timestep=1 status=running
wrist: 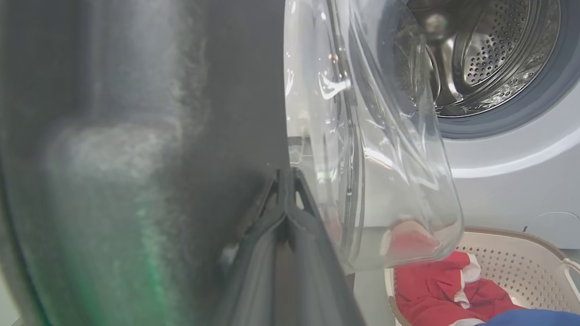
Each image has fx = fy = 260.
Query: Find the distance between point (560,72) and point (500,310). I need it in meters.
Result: Approximately 0.435 m
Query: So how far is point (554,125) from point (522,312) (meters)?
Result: Approximately 0.327 m
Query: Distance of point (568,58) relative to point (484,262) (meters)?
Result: Approximately 0.405 m
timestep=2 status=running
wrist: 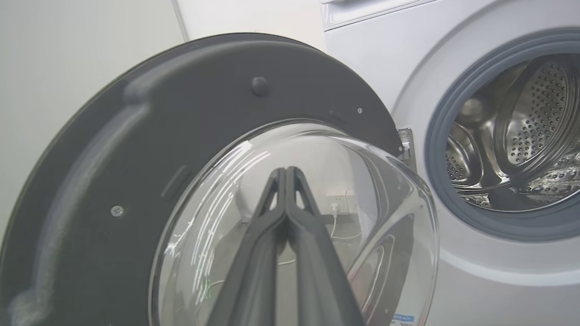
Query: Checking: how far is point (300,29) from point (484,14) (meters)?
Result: Approximately 0.289 m
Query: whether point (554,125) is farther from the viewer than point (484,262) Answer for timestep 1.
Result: No
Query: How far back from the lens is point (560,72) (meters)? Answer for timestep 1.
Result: Approximately 0.389 m
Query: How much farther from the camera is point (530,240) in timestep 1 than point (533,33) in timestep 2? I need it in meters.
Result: 0.126 m
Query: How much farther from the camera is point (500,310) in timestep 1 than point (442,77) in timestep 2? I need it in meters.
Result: 0.060 m
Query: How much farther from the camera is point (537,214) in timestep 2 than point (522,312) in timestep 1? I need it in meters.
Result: 0.094 m
